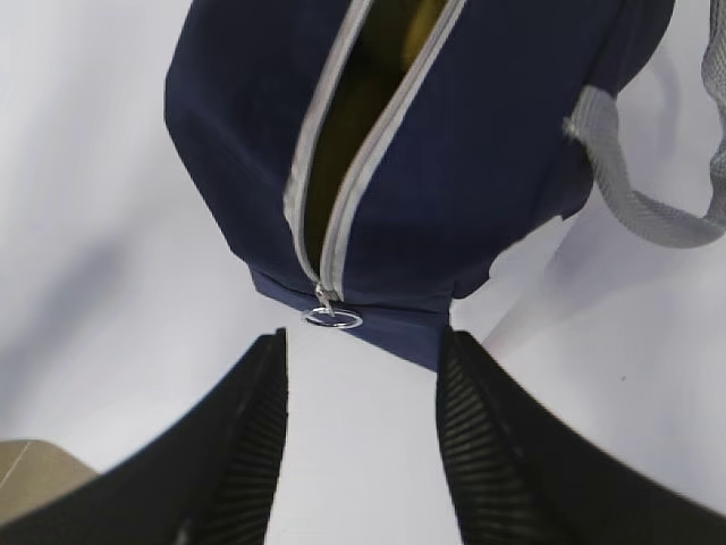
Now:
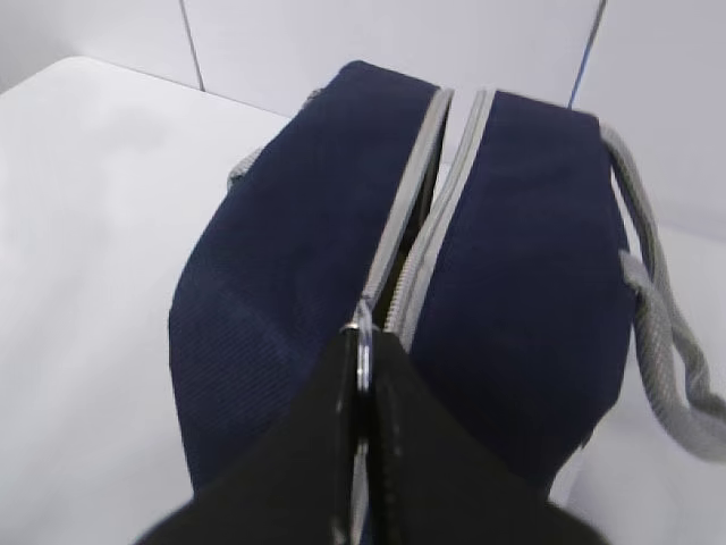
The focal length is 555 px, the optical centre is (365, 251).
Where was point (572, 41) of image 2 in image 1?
out of view
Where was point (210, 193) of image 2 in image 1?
out of view
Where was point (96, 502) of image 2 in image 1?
[192, 211]
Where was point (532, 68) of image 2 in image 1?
out of view
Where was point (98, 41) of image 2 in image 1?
out of view
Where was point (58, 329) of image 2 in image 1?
[131, 64]
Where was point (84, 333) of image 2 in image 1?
[155, 67]
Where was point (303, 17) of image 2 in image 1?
out of view
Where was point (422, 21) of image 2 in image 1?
out of view
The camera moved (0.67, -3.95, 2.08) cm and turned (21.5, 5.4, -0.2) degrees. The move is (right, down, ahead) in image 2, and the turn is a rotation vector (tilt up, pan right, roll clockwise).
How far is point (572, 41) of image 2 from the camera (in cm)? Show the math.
Match in image 1: out of view, so can't triangulate
Depth: about 41.5 cm
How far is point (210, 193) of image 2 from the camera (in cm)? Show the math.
Match in image 1: out of view, so can't triangulate
Depth: about 54.4 cm
